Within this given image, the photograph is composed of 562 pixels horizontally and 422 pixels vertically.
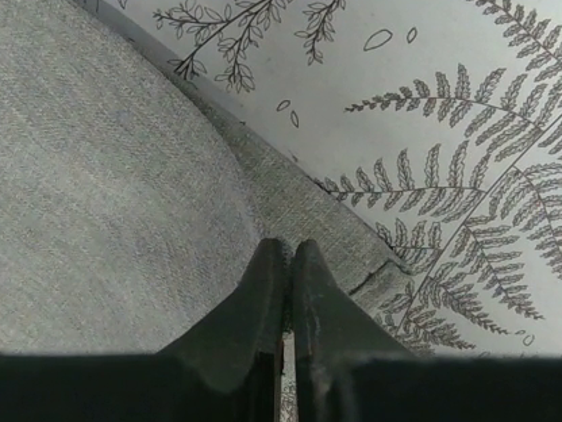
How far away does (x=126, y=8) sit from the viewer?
0.548 feet

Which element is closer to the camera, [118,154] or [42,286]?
[118,154]

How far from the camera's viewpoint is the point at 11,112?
17.6 centimetres

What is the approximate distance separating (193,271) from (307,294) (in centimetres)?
9.1

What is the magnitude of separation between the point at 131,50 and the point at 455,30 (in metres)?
0.09

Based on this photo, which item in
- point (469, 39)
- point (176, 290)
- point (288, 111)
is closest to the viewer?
point (469, 39)

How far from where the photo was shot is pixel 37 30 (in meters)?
0.17

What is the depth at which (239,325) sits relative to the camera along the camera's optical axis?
91 mm

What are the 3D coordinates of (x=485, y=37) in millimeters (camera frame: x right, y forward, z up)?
(55, 152, 46)

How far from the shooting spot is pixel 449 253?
18.9cm

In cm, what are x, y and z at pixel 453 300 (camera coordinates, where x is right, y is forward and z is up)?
(5.8, 19.8, -3.0)

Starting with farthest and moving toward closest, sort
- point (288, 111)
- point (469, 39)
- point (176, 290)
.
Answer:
point (176, 290)
point (288, 111)
point (469, 39)

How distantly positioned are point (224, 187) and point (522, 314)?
108 millimetres

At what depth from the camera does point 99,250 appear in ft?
0.64

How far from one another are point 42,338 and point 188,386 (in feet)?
0.68

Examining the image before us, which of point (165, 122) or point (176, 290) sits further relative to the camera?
point (176, 290)

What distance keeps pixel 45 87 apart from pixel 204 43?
49mm

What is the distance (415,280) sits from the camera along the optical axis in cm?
19.6

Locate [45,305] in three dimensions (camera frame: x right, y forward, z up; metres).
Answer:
(-0.084, 0.211, -0.033)

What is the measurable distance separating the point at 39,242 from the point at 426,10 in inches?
5.61

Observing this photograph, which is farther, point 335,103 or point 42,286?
point 42,286

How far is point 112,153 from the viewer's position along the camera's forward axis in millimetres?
176

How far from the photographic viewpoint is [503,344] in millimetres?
203
